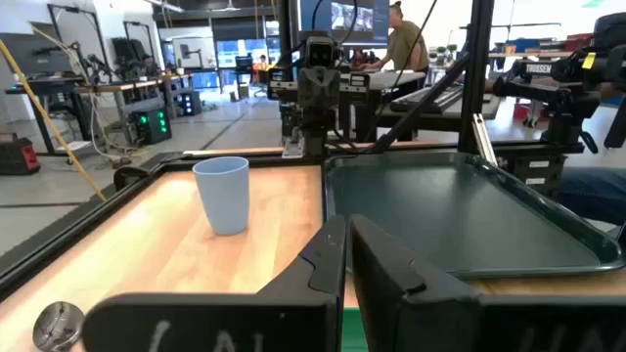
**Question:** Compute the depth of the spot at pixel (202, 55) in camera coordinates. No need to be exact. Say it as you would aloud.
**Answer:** Seventeen feet

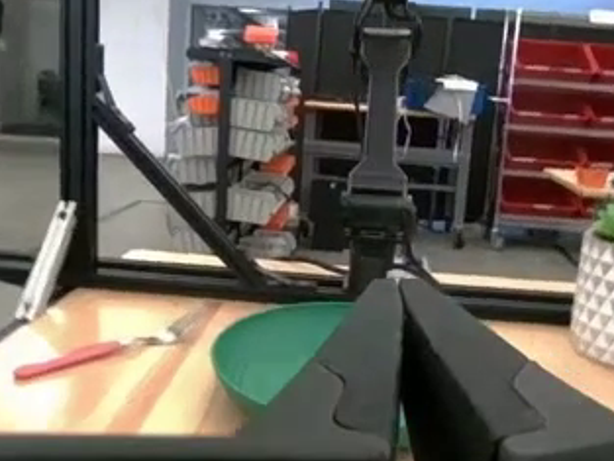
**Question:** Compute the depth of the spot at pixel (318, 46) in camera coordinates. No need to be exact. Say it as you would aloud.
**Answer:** Twelve feet

